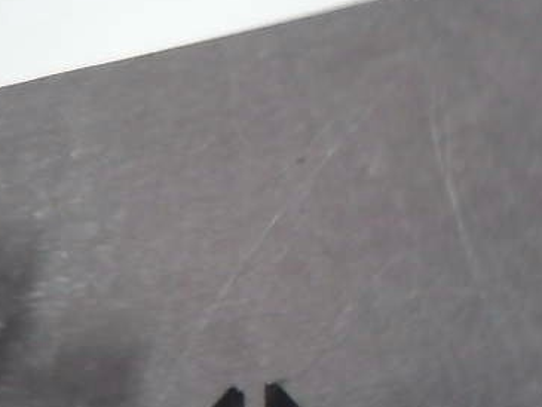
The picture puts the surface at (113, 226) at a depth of 43.9 cm.
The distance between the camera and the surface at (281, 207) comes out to 42.5 cm.
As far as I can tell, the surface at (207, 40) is 70.5 cm from the camera.
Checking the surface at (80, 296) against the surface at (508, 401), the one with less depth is the surface at (508, 401).
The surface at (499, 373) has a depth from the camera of 28.9 cm.
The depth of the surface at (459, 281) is 34.1 cm.
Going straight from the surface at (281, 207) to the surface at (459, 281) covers 12.8 cm.
